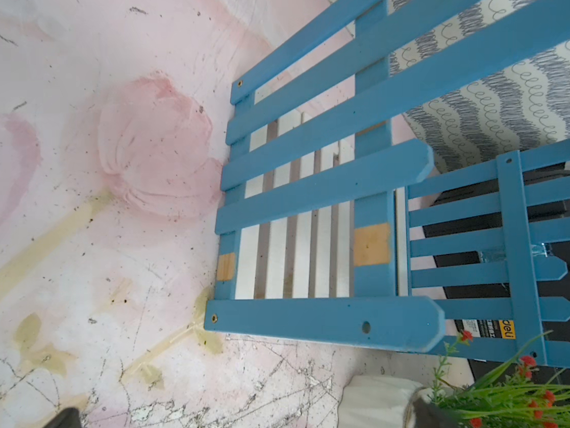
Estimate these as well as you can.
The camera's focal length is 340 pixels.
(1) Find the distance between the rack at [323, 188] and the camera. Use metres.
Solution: Its depth is about 0.206 m.
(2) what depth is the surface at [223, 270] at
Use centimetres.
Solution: Roughly 26.5 cm from the viewpoint.
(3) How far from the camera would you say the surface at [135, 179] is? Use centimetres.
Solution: 23.7 cm.
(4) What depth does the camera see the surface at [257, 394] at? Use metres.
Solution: The surface at [257, 394] sits about 0.278 m away.
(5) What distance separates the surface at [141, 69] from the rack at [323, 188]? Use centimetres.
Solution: 16.7 cm or so.
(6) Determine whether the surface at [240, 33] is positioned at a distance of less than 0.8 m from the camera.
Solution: Yes.
